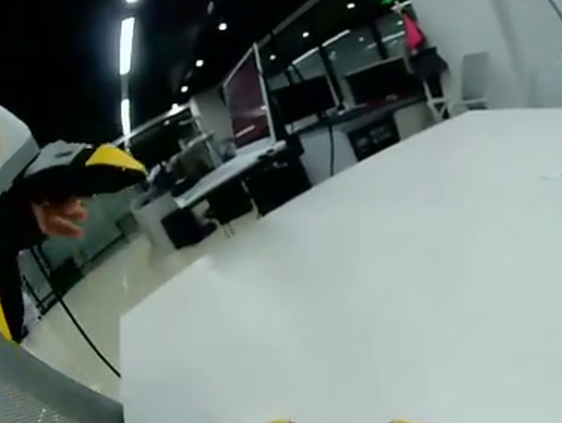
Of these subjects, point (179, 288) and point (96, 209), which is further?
point (96, 209)

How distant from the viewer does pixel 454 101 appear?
203.6 centimetres

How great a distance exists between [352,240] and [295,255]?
7.8 centimetres

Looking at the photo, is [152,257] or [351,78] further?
[152,257]

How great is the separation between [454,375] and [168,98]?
18.500 ft

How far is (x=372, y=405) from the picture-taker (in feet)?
0.528

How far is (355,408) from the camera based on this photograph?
165 mm

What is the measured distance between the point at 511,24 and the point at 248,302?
2404mm

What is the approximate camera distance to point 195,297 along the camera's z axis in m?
0.429

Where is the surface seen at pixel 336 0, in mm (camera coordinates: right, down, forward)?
(540, -2736, 3372)

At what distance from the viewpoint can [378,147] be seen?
7.130 feet

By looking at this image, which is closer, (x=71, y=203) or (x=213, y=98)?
(x=71, y=203)

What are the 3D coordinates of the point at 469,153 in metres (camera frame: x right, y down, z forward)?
(0.344, -0.122, 0.511)

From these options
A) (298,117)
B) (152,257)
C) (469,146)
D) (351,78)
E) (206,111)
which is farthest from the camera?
(206,111)

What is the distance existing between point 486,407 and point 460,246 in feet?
0.589

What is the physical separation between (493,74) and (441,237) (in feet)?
6.853

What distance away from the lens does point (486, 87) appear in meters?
1.740

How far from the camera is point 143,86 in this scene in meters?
4.194

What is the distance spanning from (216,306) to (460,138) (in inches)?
24.42

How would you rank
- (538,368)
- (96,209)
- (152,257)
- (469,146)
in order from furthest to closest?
(96,209), (152,257), (469,146), (538,368)

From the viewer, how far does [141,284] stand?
314.8cm

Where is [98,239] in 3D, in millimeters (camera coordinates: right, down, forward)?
(-3110, 322, 4706)

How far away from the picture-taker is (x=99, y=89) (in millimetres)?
3544
